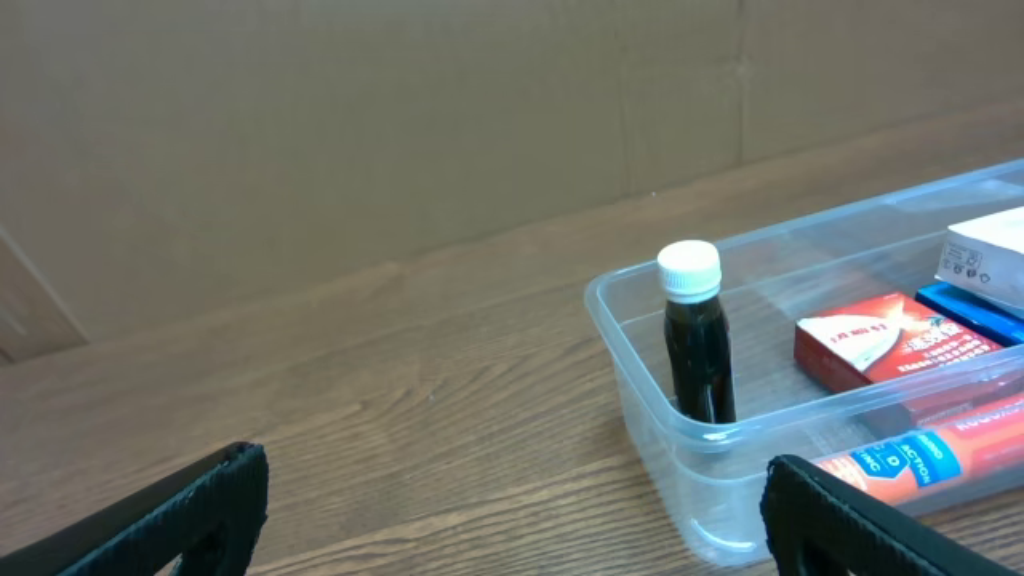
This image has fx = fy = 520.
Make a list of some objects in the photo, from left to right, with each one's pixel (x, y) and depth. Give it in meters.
- dark bottle white cap: [690, 272], 0.252 m
- clear plastic bin: [709, 479], 0.206 m
- red box: [884, 338], 0.291 m
- white box: [983, 256], 0.284 m
- orange tube: [986, 440], 0.232 m
- blue box: [997, 325], 0.282 m

